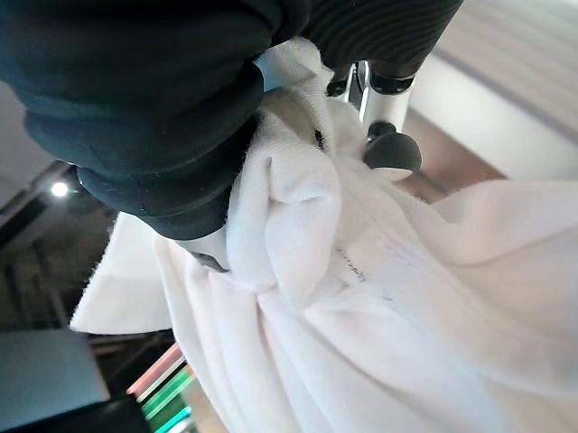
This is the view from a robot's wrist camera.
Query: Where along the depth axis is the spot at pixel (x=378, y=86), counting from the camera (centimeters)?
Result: 11.4 centimeters
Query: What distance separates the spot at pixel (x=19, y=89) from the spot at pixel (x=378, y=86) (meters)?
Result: 0.113 meters
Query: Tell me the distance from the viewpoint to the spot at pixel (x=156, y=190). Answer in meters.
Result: 0.061 meters
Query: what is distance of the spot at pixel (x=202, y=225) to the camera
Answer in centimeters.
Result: 6.9 centimeters
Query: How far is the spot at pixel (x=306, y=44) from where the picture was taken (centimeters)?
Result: 7.5 centimeters
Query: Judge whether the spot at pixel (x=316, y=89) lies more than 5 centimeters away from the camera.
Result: Yes
